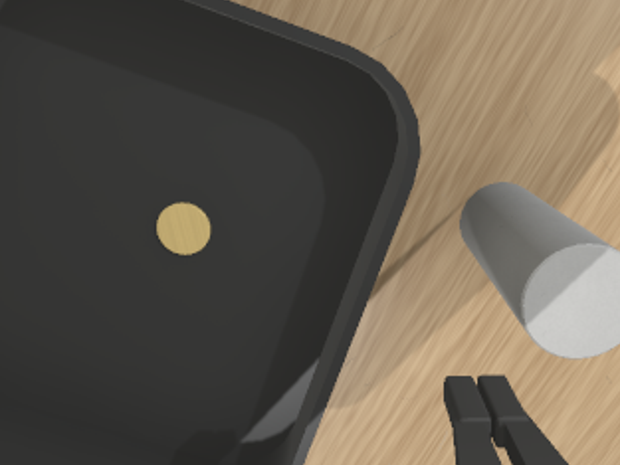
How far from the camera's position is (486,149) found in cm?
21.7

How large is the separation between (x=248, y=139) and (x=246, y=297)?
6.1 cm

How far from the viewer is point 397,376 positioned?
243 millimetres

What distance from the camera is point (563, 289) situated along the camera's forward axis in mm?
143

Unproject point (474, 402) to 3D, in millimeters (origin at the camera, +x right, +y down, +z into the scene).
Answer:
(34, 35, 121)

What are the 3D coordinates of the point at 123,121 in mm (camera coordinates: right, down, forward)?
(-66, -39, 219)

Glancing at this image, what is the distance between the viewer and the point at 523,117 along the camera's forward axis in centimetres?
21.4

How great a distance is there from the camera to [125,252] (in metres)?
0.232

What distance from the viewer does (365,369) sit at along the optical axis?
24.3cm

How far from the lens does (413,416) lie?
24.7 cm

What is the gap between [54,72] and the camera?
216 millimetres

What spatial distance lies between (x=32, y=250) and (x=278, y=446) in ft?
0.407

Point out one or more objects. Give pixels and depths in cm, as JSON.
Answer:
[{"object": "tray", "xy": [58, 198], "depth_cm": 22.8}, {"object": "coin", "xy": [183, 228], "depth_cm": 22.6}, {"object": "cylinder", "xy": [553, 272], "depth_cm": 14.2}]
